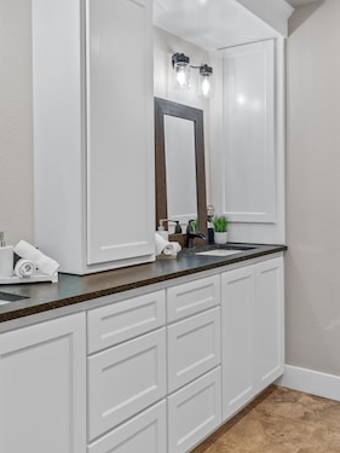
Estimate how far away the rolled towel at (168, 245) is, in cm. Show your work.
Edges: (155, 245), (181, 245)
True span ≈ 14.1 cm
Span in pixels = 181 - 155 = 26 px
Focal length ≈ 480 px
Distance = focal length × true span / span in pixels = 480 × 14.1 / 26 = 260.3 cm
